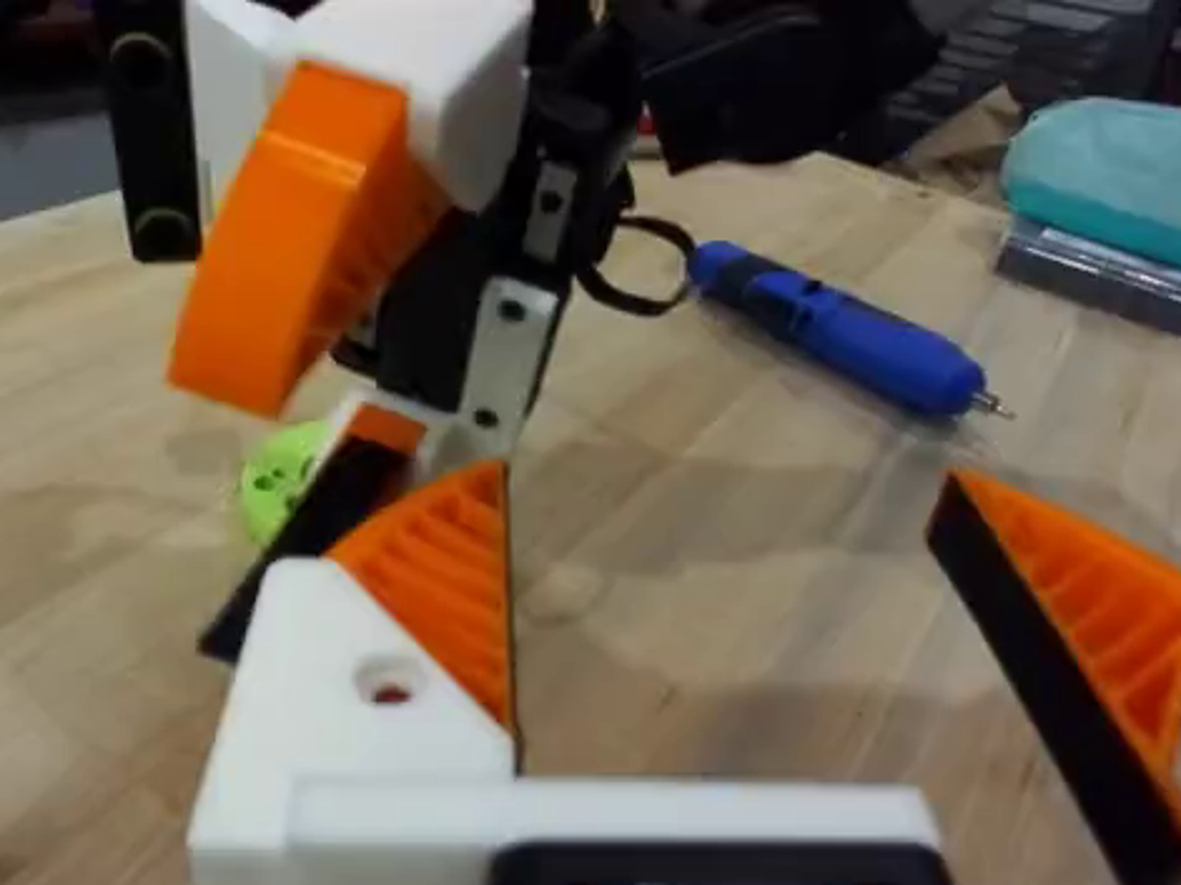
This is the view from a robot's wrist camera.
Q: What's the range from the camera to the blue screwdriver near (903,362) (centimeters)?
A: 52.6 centimeters.
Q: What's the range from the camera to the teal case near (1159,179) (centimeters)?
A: 68.9 centimeters.
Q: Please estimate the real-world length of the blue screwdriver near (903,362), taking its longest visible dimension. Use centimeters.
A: 21.7 centimeters.
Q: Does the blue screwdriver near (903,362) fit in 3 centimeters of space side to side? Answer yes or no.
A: No.
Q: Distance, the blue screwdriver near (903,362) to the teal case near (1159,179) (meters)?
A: 0.347 meters.
